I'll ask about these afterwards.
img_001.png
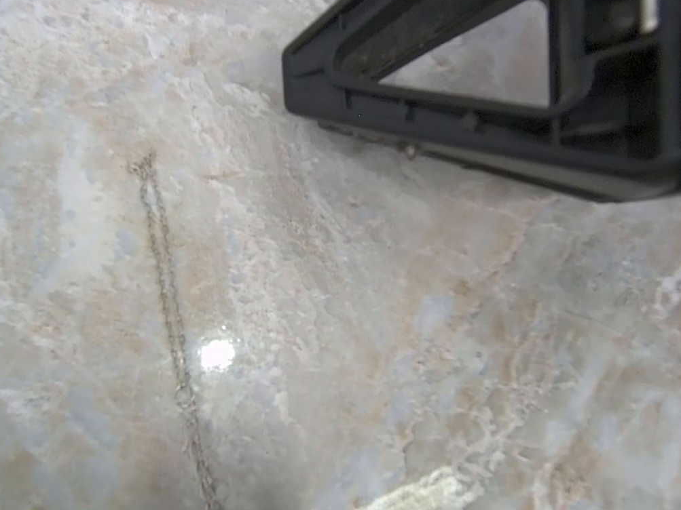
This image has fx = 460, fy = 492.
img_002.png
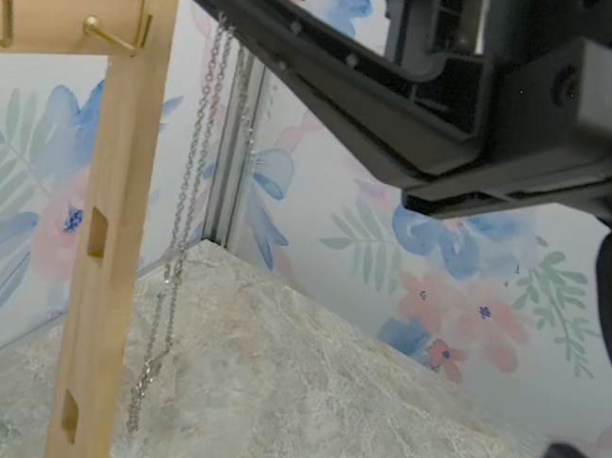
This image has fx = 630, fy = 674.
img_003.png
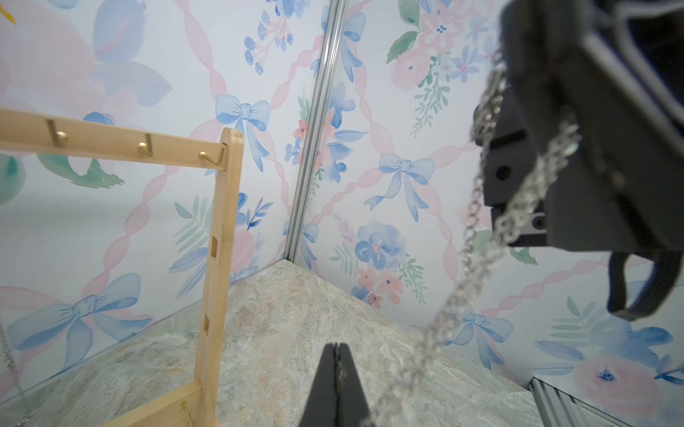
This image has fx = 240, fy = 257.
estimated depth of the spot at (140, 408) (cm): 24.6
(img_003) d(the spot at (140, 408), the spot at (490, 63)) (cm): 77.4
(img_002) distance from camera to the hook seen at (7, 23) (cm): 18.8
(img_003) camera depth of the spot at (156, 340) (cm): 41.7
